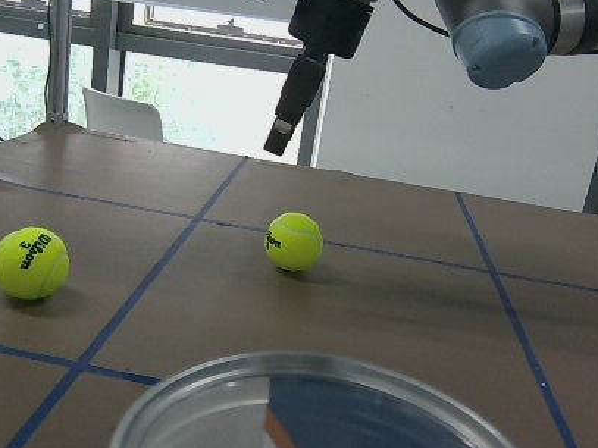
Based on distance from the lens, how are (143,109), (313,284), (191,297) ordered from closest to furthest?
1. (191,297)
2. (313,284)
3. (143,109)

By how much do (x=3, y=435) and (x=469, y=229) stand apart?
78.4 cm

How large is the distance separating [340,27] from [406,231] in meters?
0.434

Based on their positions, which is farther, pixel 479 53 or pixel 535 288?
pixel 535 288

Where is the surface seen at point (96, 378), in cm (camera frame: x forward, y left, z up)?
(54.0, 16.2, -12.3)

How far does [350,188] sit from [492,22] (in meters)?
0.574

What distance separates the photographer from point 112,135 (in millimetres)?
1289

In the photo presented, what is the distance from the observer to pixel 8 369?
1.736 feet

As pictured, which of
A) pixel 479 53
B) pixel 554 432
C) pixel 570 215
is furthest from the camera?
pixel 570 215

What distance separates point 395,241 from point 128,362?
1.625 feet

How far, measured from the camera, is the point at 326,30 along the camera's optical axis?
0.650 meters

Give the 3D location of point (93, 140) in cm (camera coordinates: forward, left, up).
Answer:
(123.3, 38.0, 15.5)

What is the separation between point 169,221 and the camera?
89.8 centimetres

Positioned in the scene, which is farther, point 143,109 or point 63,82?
point 143,109

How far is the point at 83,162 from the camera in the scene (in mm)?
1090

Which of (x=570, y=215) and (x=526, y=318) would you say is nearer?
(x=526, y=318)

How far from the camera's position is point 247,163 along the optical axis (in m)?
1.244

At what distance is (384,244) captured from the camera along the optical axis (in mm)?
947

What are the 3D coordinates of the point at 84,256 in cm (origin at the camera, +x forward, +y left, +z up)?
(75.0, 24.0, -3.6)

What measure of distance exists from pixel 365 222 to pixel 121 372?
545mm

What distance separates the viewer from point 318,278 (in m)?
0.801

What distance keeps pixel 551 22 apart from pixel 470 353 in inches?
12.95

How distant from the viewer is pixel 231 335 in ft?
2.104
